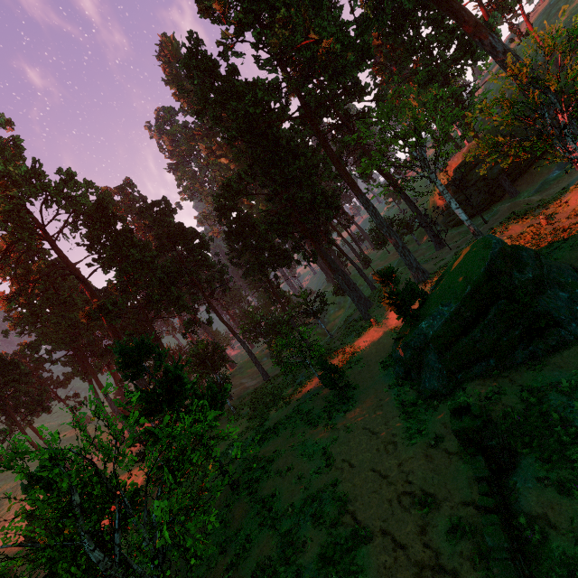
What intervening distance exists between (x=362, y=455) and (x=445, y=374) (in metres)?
5.90

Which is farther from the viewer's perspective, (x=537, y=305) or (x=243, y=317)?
(x=243, y=317)

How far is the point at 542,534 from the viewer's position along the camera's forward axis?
7.57 metres

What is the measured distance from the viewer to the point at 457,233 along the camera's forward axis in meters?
36.2

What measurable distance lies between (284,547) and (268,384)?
23.7m

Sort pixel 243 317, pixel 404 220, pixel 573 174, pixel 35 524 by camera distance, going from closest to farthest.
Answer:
1. pixel 35 524
2. pixel 573 174
3. pixel 404 220
4. pixel 243 317

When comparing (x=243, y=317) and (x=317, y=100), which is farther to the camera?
(x=243, y=317)

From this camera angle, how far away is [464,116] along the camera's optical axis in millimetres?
34875

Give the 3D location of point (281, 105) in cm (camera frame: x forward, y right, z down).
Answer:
(3216, -85, -2045)

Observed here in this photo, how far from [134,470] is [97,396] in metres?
18.5

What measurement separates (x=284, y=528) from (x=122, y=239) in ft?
111

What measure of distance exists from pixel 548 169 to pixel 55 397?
275 feet

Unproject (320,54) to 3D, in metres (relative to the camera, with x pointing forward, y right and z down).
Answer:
(22.77, 2.45, -18.46)

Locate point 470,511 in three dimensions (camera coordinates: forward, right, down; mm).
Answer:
(9484, 5972, 7306)

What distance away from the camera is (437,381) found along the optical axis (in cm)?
1496

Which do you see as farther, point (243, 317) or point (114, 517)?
point (243, 317)

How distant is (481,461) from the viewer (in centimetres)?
907

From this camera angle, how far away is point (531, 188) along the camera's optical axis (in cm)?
3347

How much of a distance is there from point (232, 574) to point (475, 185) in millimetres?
45186

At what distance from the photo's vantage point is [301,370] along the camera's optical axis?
106ft

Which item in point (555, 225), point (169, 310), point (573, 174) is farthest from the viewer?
point (169, 310)

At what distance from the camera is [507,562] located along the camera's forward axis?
22.2 feet

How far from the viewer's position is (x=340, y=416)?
61.6 ft
